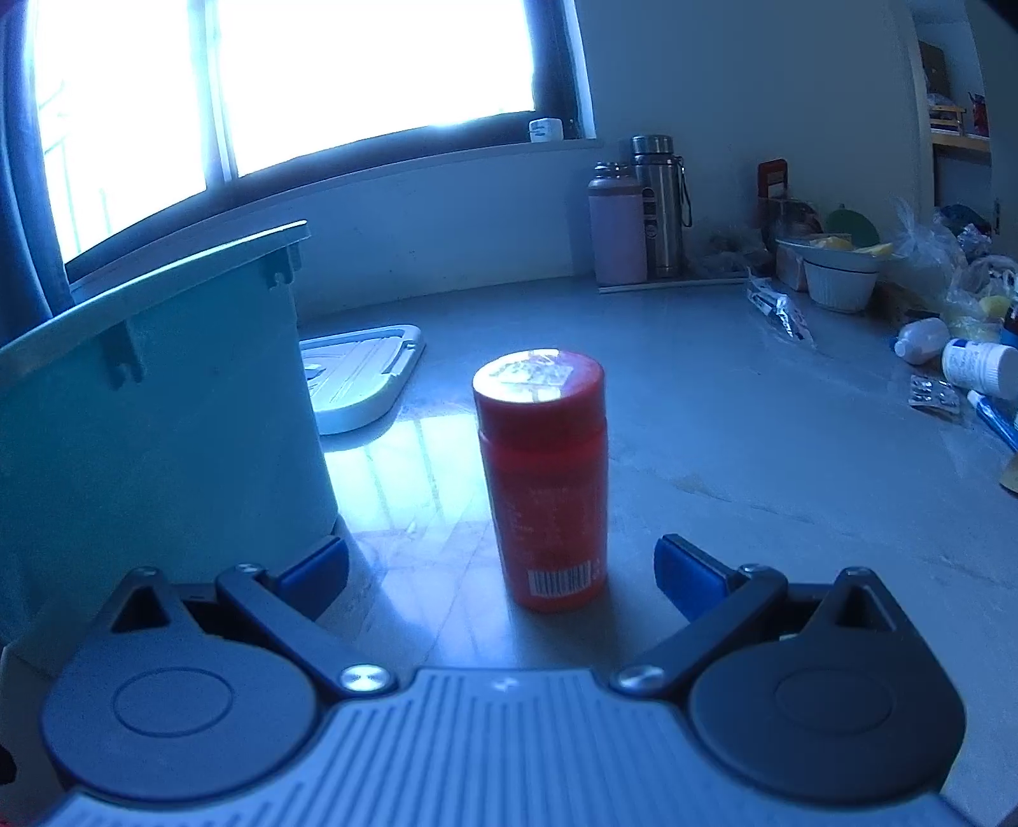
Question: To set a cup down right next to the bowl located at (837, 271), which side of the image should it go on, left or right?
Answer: right

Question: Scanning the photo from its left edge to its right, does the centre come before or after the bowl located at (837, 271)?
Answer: before

